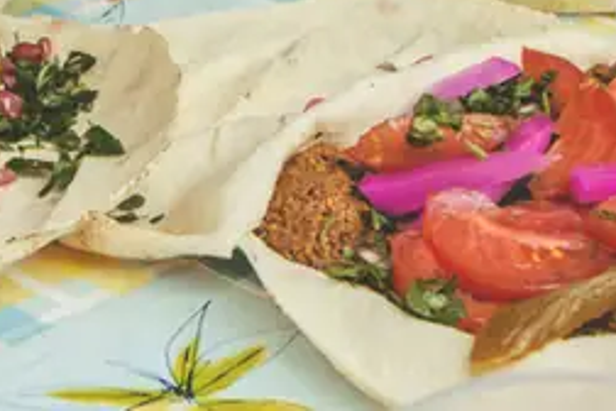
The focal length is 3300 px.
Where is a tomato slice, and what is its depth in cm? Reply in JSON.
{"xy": [512, 245], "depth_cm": 120.7}
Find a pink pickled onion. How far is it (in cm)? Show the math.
Location: (446, 179)
Edges: (365, 196), (546, 160)
Span in the image = √((546 − 365)² + (196 − 160)²) = 185 px
Actual span ≈ 7.0 cm
Depth = focal length × actual span ÷ span in the image = 3300 × 7.0 ÷ 185 = 124.9 cm
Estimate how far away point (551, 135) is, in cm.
126.6
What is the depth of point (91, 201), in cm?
127.7
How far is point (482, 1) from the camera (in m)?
1.43
